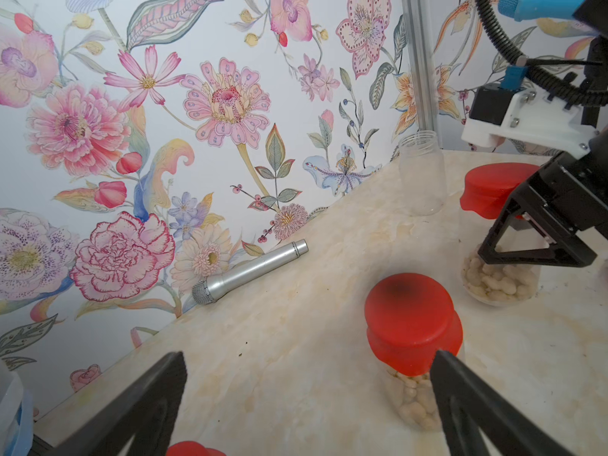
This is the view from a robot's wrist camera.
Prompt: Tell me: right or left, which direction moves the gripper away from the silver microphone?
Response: right

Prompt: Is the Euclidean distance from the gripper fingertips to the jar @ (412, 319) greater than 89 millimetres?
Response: yes

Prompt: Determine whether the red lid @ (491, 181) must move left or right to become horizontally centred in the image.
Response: left

